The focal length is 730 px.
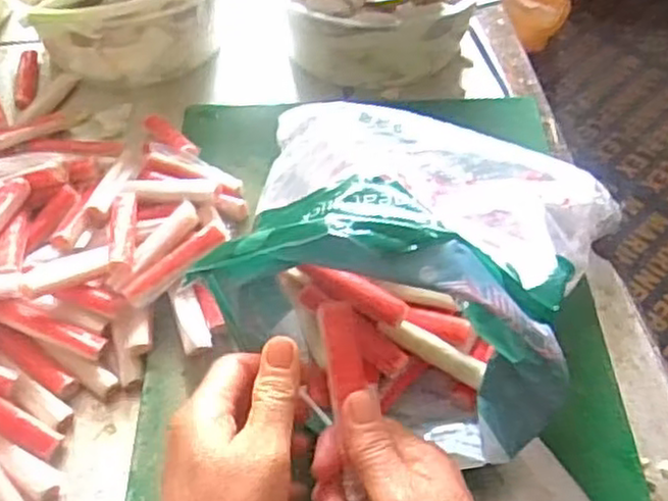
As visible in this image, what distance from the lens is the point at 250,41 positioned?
741mm

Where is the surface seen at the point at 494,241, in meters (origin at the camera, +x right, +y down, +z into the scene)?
(0.101, -0.006, 0.467)

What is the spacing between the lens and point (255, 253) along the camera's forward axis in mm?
415

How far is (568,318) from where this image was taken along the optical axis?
1.629ft

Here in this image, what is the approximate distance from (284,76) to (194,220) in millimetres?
246

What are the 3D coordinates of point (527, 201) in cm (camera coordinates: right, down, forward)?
(13.2, -3.3, 50.4)

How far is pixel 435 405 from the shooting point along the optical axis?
47.9 centimetres

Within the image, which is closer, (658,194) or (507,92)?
(507,92)

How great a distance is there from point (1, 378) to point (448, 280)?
0.31m

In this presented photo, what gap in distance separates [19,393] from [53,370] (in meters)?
0.03

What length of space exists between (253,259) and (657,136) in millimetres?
1006

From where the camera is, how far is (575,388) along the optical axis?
1.567 feet

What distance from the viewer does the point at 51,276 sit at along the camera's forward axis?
0.51 metres

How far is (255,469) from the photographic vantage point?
1.077 feet

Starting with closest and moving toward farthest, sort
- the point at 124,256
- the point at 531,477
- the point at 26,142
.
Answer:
1. the point at 531,477
2. the point at 124,256
3. the point at 26,142

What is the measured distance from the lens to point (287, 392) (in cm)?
35.9

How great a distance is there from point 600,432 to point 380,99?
0.37m

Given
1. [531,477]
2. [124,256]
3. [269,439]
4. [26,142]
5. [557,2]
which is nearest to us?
[269,439]

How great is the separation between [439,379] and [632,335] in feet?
0.54

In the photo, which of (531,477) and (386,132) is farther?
(386,132)

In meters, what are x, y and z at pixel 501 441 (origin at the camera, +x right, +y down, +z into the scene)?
(0.096, 0.110, 0.426)

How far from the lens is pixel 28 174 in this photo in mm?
587

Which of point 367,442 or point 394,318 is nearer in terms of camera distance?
point 367,442
